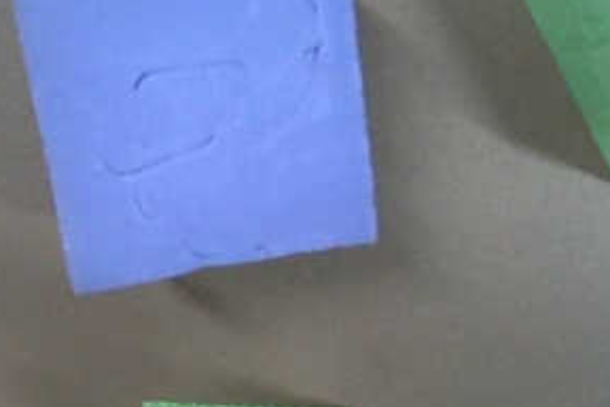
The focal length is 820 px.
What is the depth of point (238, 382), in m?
0.23
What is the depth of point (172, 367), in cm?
23.0
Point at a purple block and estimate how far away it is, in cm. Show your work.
Location: (198, 94)
Edge pixels: (43, 134), (360, 79)
Apparent span = √((360 − 43)² + (134 − 79)²) = 322 px
Actual span ≈ 6.0 cm
Distance from the camera = focal length × actual span / apparent span = 820 × 6.0 / 322 = 15.3 cm
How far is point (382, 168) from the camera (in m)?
0.21
